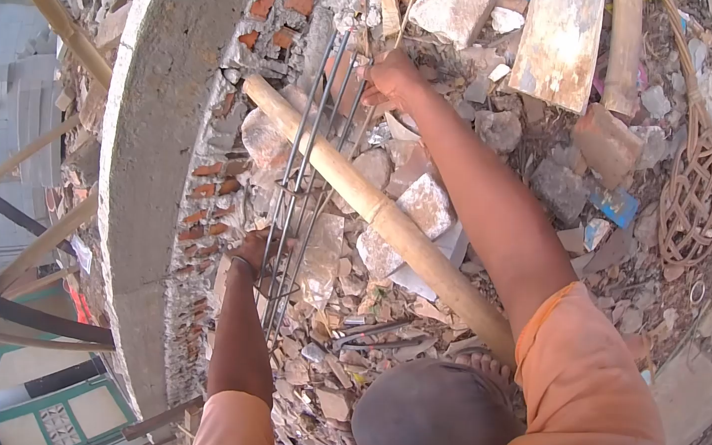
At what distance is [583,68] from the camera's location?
0.915 feet

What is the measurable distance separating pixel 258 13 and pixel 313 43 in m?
0.134

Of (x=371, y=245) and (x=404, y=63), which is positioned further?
(x=371, y=245)

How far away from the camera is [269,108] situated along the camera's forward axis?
18.51 inches

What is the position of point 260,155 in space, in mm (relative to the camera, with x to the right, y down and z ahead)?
(-162, -110, 489)

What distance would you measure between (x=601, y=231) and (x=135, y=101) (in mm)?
772

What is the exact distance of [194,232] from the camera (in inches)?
26.11

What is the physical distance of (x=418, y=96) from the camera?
35.0 centimetres

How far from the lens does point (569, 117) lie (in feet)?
1.205

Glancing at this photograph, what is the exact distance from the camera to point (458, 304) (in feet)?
1.183

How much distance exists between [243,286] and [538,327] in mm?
437

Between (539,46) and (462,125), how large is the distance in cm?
18.8

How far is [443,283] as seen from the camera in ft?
1.210

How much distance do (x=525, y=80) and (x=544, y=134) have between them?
0.318 feet

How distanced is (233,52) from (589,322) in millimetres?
600

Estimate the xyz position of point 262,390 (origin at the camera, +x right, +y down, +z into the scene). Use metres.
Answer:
(-0.122, 0.226, 0.348)

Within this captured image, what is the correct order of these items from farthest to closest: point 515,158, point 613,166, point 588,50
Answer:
point 515,158, point 613,166, point 588,50

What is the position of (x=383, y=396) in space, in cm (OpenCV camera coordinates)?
(2.4, 15.8, 24.2)

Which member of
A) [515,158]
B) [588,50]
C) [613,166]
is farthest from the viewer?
[515,158]

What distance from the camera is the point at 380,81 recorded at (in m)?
0.383

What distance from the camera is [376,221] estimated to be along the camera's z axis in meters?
0.400

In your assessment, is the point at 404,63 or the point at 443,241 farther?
the point at 443,241
